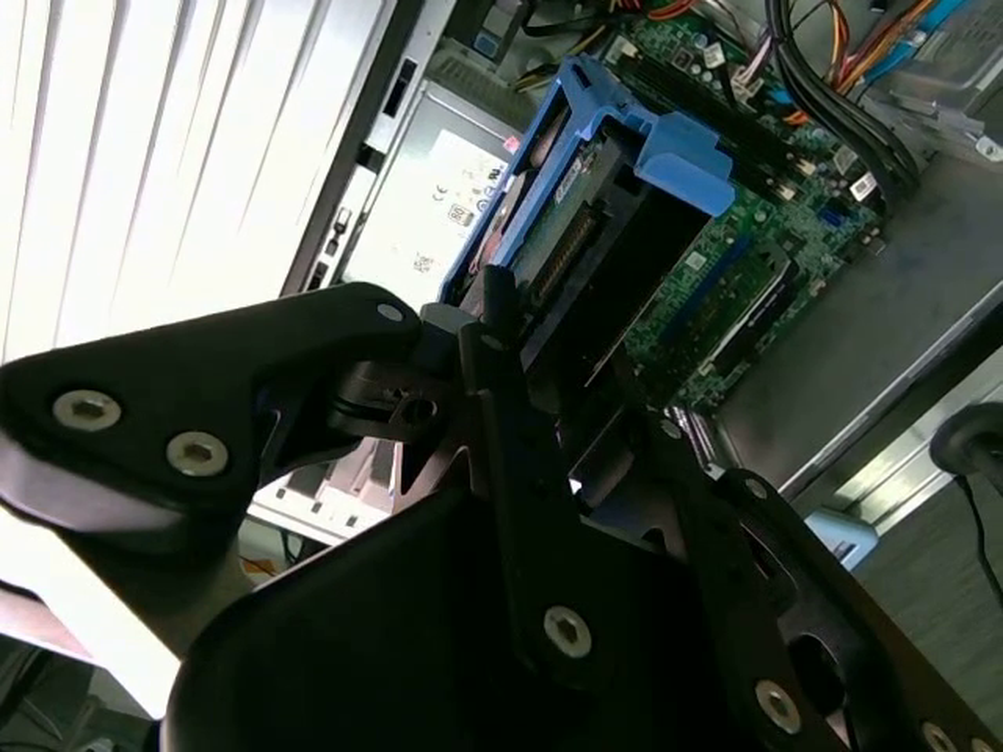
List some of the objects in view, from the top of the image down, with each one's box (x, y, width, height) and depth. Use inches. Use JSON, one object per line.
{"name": "black cable bundle", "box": [766, 0, 154, 207], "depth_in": 14.7}
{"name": "green motherboard", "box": [607, 16, 274, 394], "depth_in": 18.5}
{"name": "black device with cable", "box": [931, 403, 72, 206], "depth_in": 22.3}

